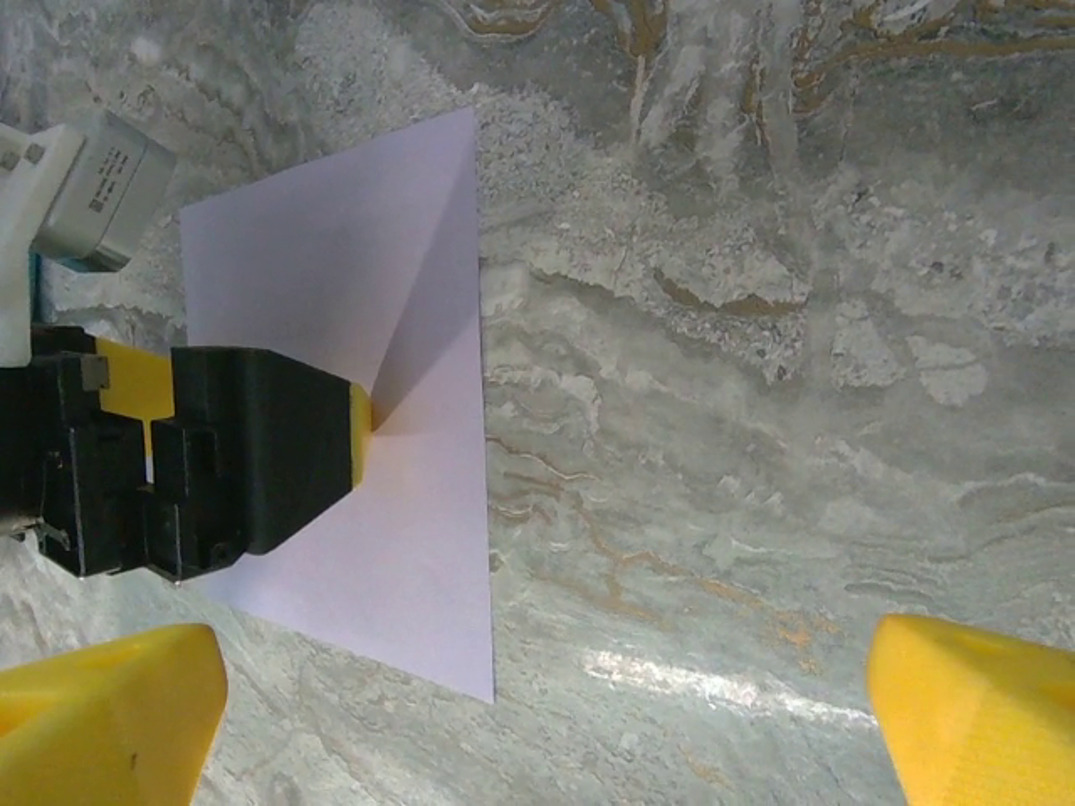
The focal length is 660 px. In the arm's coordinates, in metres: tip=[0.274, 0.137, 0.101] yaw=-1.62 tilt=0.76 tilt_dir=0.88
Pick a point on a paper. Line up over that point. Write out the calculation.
Paper: pixel (338, 264)
Going straight down, the gripper lands at: (759, 538)
Offset right in the image ≈ -0.160 m
Offset up in the image ≈ 0.089 m
Image right, in the arm's axes = (cos(yaw), sin(yaw)) = (cos(-1.62), sin(-1.62)) = (-0.049, -0.999)
Image up, in the arm's axes = (-sin(yaw), cos(yaw)) = (0.999, -0.049)
Move = offset right × image right + offset up × image up = -0.160 × (-0.049, -0.999) + 0.089 × (0.999, -0.049) = (0.097, 0.155) m
Target = tip + move = (0.274, 0.137) + (0.097, 0.155) = (0.371, 0.292) m
Distance to move = √(0.097² + 0.155²) = 0.183 m
Lined up before moving (within 0.02 m)? 0.183 ≥ 0.02, so no
